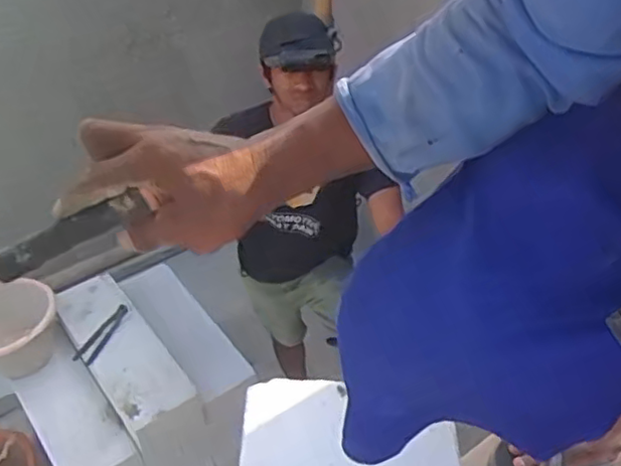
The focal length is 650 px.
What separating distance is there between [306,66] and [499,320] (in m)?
0.955

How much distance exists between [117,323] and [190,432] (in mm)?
346

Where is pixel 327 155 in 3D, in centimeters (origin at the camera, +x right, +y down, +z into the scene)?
(1.1, -4.8, 40.4)

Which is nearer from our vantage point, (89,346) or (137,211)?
(137,211)

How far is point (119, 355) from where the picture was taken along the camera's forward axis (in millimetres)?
1690

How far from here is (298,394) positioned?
60.7 cm

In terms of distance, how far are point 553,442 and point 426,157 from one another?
245 mm

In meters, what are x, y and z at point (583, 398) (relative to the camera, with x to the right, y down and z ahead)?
(0.194, 0.117, 0.455)

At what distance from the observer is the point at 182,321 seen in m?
1.749

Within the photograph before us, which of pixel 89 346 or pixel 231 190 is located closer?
pixel 231 190

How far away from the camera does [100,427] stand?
164.2 cm

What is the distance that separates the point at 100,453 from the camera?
1630mm

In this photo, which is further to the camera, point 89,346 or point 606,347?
point 89,346

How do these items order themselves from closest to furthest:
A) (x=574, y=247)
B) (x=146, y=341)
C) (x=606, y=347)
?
(x=574, y=247), (x=606, y=347), (x=146, y=341)

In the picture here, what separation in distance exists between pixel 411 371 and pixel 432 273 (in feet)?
0.216

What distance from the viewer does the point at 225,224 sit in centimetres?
40.7

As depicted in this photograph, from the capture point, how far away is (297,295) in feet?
5.642

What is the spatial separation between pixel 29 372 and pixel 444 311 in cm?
157.7

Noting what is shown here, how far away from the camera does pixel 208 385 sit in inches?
67.92

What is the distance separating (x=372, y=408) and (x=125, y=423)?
1.366 metres

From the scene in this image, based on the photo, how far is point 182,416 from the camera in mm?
1703

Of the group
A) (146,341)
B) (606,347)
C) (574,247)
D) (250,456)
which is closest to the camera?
(574,247)

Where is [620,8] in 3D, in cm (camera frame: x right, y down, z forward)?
(12.6, -9.1, 25.5)
